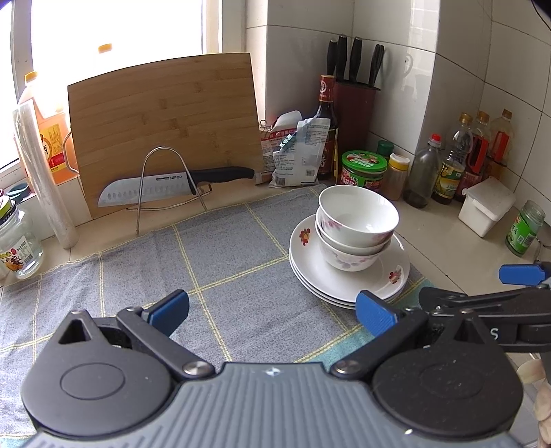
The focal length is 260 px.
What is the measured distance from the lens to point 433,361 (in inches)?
2.14

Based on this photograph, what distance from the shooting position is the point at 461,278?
366 mm

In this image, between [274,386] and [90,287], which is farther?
[90,287]

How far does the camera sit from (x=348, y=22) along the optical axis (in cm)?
47.8

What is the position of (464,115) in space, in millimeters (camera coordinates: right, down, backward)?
(445, -267, -430)

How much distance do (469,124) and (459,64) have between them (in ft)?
0.511

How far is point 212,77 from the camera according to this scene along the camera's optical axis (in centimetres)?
40.2

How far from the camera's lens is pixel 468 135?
1.447ft

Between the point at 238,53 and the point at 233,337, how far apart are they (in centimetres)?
48.2

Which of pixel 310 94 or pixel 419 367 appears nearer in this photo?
pixel 419 367

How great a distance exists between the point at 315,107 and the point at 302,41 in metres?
0.176

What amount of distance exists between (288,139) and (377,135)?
0.257m

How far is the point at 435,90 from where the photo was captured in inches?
16.23

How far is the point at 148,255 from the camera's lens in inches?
15.46

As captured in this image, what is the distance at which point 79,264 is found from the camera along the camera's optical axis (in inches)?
14.23

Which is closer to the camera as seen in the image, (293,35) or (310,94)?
(293,35)

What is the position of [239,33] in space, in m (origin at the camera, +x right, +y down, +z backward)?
(-0.079, -0.469, -0.476)

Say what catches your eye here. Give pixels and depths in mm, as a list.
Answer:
- knife blade (145, 191): 411 mm
